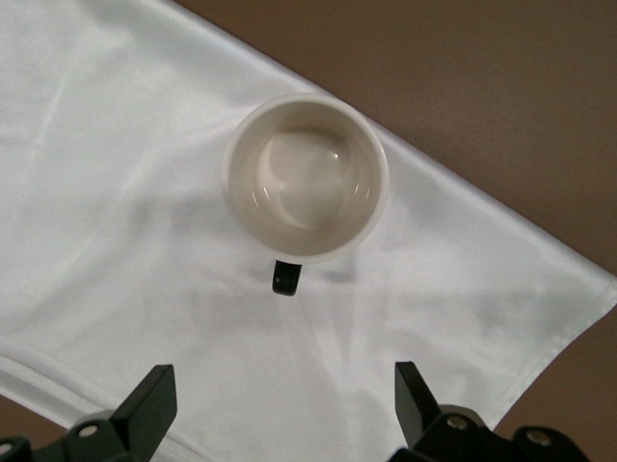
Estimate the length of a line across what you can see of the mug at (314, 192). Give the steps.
True span ≈ 9.9 cm
Edges: (266, 102), (346, 252)
Span in the image = √((346 - 266)² + (252 - 102)²) = 170 px
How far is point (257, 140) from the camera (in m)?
0.262
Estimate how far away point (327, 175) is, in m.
0.288
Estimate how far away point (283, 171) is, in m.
0.290
